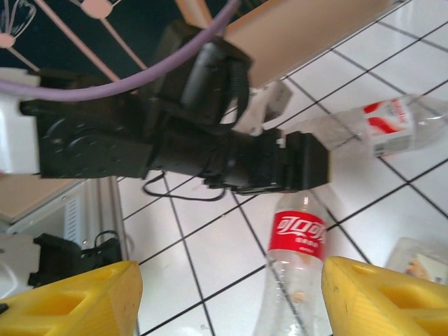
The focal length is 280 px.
- If the gripper's fingertips can go 20 in, is the red-orange label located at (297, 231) too far away to reach in a straight line? Yes or no?
- No.
- where is the red-labelled bottle located at (296, 251) relative to the red-orange label located at (297, 231) in camera left/right, up/down, forward/back terms? In inches, please.
- Left: 0.1 in; down: 0.8 in; back: 0.3 in.
